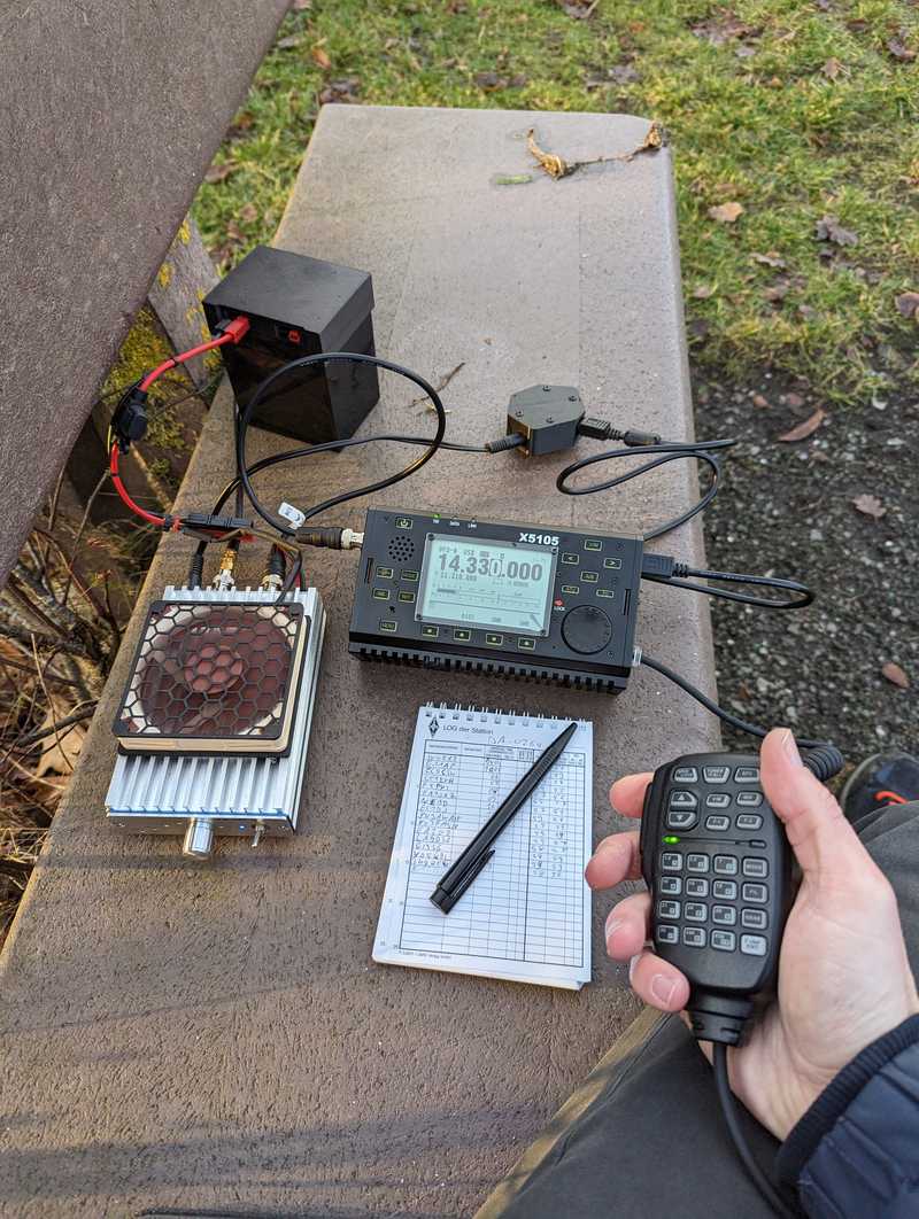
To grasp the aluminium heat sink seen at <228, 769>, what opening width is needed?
102 mm
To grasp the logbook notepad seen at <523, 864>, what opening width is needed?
106 mm
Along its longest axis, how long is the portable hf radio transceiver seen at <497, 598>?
158 mm
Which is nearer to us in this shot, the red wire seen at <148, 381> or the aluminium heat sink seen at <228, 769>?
The aluminium heat sink
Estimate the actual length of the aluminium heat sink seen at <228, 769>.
145 mm
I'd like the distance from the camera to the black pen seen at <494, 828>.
548 mm
